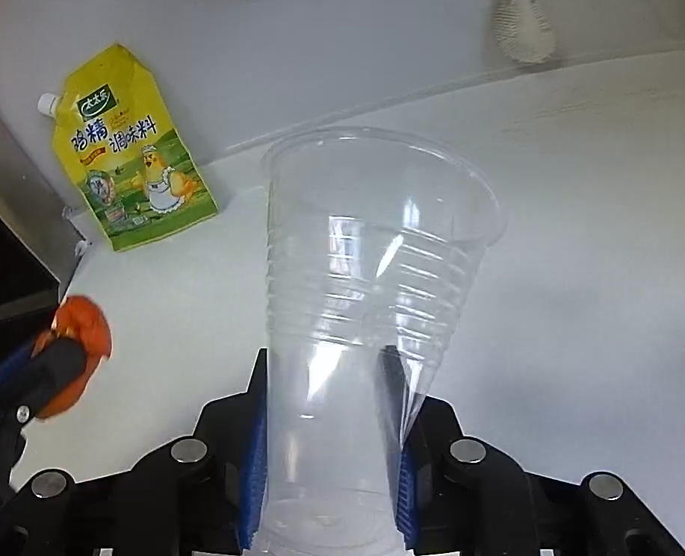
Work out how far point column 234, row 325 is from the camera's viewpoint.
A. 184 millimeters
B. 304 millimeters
B.
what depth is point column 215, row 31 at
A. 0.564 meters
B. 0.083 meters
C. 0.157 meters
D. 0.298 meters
D.
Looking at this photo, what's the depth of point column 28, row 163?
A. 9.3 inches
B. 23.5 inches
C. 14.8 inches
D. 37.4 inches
C.
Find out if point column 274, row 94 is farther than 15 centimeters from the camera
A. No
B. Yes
B.
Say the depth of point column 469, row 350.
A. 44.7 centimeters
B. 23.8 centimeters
B.
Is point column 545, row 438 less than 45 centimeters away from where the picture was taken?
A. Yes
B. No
A.
